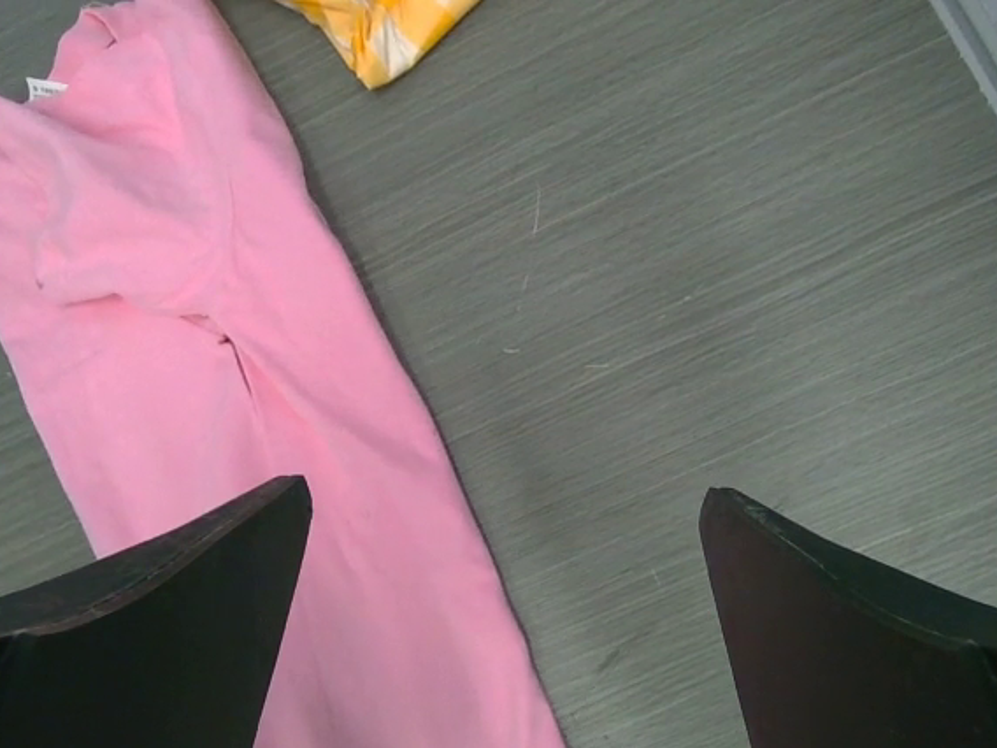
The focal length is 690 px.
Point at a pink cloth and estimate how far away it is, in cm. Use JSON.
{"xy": [200, 352], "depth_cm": 38.7}
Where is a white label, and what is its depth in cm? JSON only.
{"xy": [41, 88], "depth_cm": 42.5}
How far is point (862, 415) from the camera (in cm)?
34.5
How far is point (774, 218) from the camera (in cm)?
36.4
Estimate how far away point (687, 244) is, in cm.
37.0
